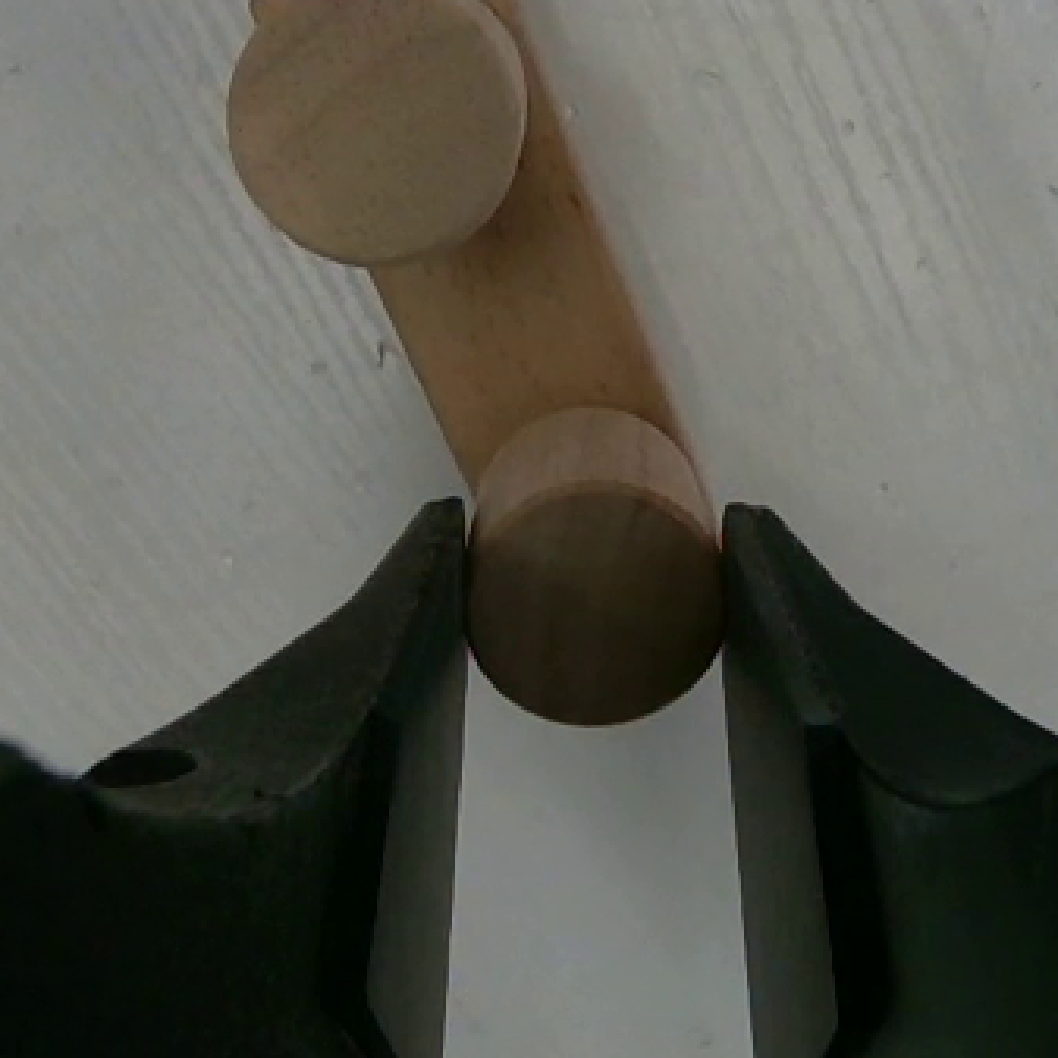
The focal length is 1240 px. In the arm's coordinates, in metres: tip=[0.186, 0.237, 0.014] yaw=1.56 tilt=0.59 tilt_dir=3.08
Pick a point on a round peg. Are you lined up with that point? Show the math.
Round peg: pixel (594, 598)
Going straight down, the gripper lands at: (606, 500)
Offset right in the image: about -0.002 m
Offset up in the image: about -0.003 m
Image right, in the arm's axes = (cos(yaw), sin(yaw)) = (cos(1.56), sin(1.56)) = (0.011, 1.000)
Image up, in the arm's axes = (-sin(yaw), cos(yaw)) = (-1.000, 0.011)
Move = offset right * image right + offset up * image up = -0.002 * (0.011, 1.000) + (-0.003) * (-1.000, 0.011) = (0.003, -0.002) m
New position = tip + move = (0.186, 0.237) + (0.003, -0.002) = (0.189, 0.235) m
Length of the move = sqrt(0.003^2 + (-0.002)^2) = 0.004 m
Lined up (within 0.02 m)? 0.004 < 0.02, so yes
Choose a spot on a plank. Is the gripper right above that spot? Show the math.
Plank: pixel (535, 318)
Going straight down, the gripper lands at: (606, 500)
Offset right in the image: about -0.009 m
Offset up in the image: about 0.019 m
Image right, in the arm's axes = (cos(yaw), sin(yaw)) = (cos(1.56), sin(1.56)) = (0.011, 1.000)
Image up, in the arm's axes = (-sin(yaw), cos(yaw)) = (-1.000, 0.011)
Move = offset right * image right + offset up * image up = -0.009 * (0.011, 1.000) + 0.019 * (-1.000, 0.011) = (-0.019, -0.009) m
New position = tip + move = (0.186, 0.237) + (-0.019, -0.009) = (0.167, 0.228) m
Length of the move = sqrt((-0.019)^2 + (-0.009)^2) = 0.021 m
Lined up (within 0.02 m)? 0.021 >= 0.02, so no
